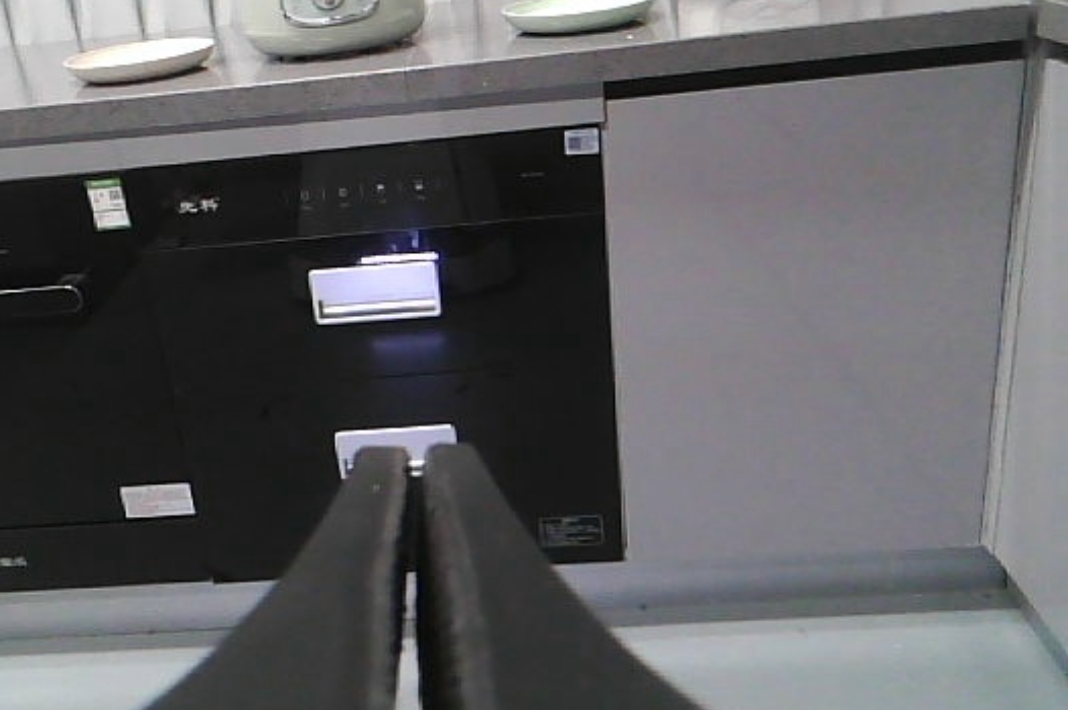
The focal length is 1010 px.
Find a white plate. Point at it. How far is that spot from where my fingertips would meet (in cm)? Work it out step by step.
Where the fingertips would meet: pixel (416, 522), depth: about 12.0 cm
White plate: pixel (606, 7), depth: about 125.5 cm
Forward = object depth - fingertip depth = 125.5 - 12.0 = 113.5 cm
Right of the fingertips: about 23.6 cm
Down from the fingertips: about -36.0 cm
Total distance = sqrt(forward^2 + right^2 + down^2) = sqrt(113.5^2 + 23.6^2 + (-36.0)^2) = 121.4 cm
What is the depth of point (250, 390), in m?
1.354
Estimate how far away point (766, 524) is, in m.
1.349
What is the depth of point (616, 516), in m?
1.281
